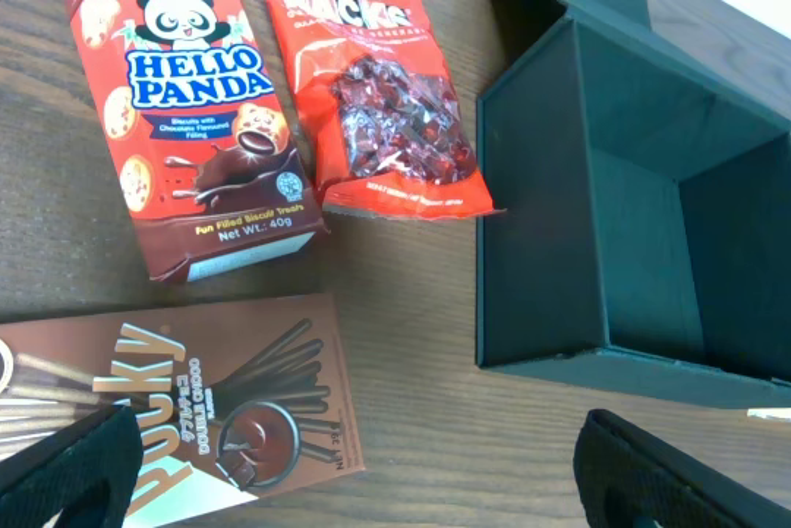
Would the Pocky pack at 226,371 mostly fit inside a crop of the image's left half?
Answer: Yes.
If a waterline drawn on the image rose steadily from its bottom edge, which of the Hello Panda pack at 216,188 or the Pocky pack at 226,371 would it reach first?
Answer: The Pocky pack.
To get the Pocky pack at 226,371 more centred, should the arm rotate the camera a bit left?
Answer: Yes.
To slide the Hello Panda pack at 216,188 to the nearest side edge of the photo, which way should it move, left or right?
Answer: Left.
